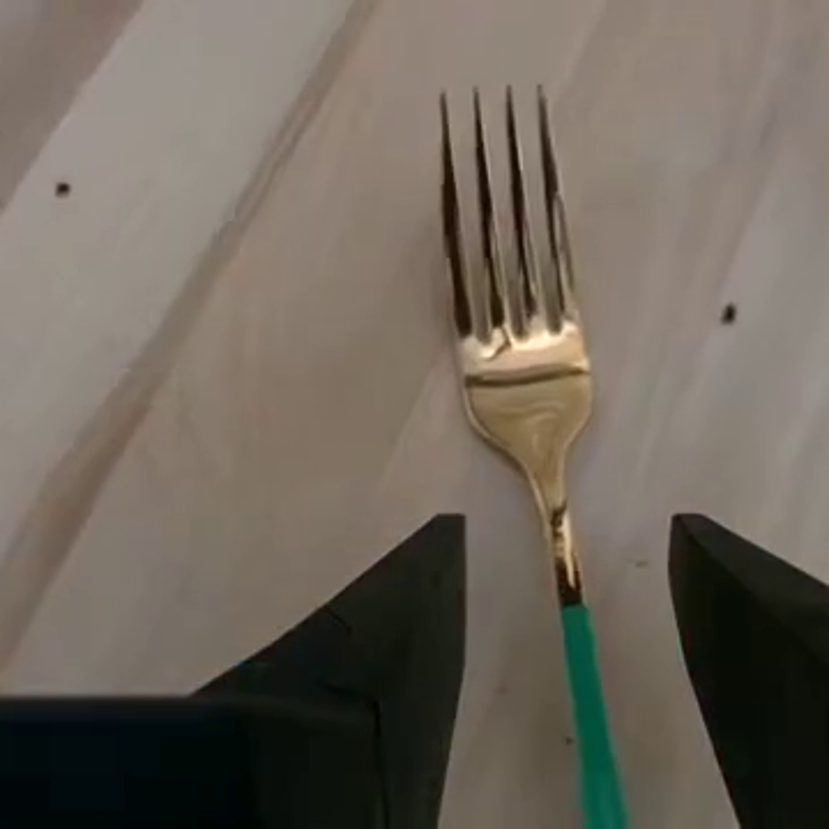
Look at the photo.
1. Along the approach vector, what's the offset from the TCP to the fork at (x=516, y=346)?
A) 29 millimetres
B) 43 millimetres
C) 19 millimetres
B) 43 millimetres
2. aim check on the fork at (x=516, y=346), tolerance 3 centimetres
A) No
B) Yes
B) Yes
